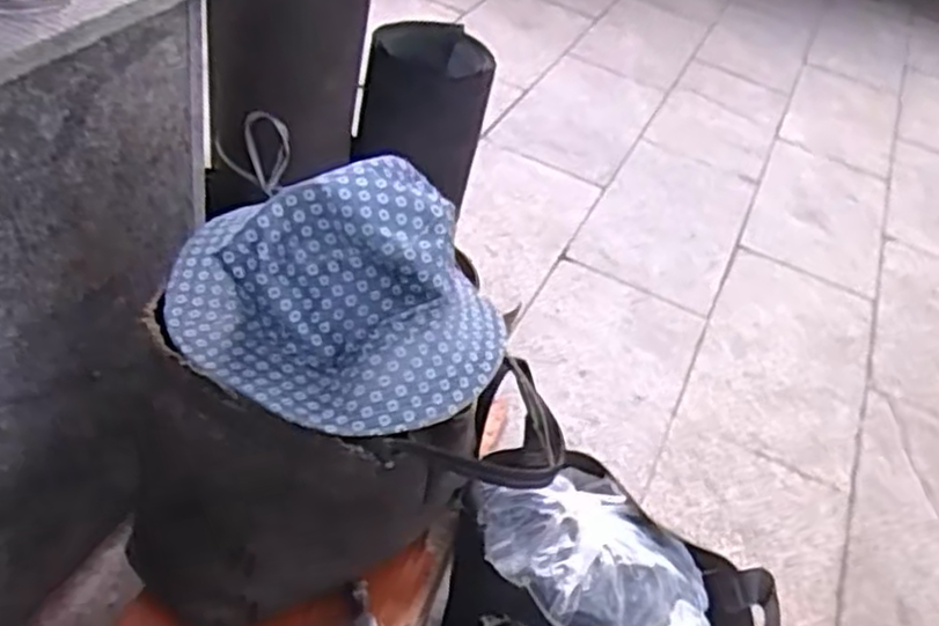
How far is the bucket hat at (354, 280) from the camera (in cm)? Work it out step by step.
Endpoints: (166, 339), (455, 218)
Physical size: about 22.7 cm
Apparent size = sqrt((455 - 166)^2 + (339 - 218)^2) = 313 px
Focal length: about 830 px
Distance = focal length * physical size / apparent size = 830 * 22.7 / 313 = 60.2 cm
